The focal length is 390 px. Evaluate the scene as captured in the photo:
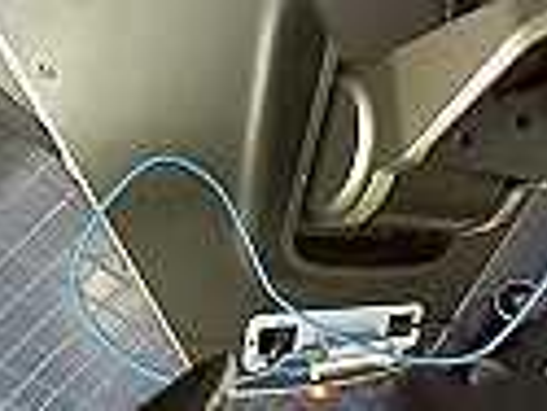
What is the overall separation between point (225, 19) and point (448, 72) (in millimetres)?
167

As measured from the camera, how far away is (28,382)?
642 millimetres

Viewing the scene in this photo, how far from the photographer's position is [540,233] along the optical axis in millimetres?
1166

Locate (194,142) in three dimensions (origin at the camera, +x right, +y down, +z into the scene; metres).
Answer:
(-0.060, -0.049, 0.304)

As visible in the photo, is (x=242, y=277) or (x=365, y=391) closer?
(x=242, y=277)

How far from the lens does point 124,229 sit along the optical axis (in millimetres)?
294

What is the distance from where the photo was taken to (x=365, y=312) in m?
0.416

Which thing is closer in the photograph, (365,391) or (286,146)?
(286,146)

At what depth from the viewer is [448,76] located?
22.7cm

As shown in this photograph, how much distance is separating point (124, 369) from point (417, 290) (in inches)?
21.46

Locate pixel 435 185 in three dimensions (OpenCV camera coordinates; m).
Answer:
(0.120, -0.015, 0.289)

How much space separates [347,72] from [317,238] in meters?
0.175

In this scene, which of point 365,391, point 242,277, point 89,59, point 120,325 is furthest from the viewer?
point 365,391

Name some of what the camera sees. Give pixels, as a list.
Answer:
- blue cable (168,159)

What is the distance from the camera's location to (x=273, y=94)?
12.33 inches

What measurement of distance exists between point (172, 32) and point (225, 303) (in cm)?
22.0

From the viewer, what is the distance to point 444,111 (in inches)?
9.04

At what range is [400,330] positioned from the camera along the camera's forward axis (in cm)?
44.3
